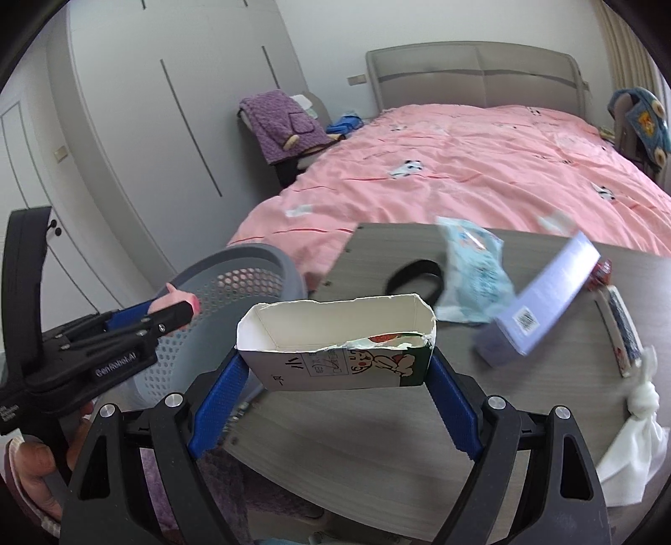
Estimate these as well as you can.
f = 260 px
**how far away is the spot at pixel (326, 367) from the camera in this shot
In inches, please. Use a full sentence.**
The picture puts the spot at pixel (326, 367) at a depth of 4.0 inches.

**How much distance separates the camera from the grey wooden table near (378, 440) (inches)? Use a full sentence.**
Relative to the camera, the grey wooden table near (378, 440) sits at a depth of 5.8 inches.

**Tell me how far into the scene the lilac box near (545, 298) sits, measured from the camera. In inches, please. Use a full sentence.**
Looking through the camera, the lilac box near (545, 298) is about 5.2 inches away.

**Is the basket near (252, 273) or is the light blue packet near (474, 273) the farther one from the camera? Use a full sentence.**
Comparing the basket near (252, 273) with the light blue packet near (474, 273), the object at greater depth is the basket.

